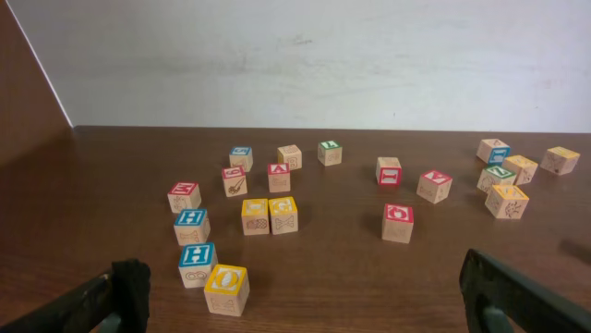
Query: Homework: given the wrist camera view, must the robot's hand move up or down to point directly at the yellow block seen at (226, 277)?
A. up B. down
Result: B
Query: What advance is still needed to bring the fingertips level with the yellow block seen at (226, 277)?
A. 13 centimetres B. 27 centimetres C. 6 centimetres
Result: A
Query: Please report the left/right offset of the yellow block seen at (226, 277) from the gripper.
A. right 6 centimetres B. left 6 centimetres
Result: B
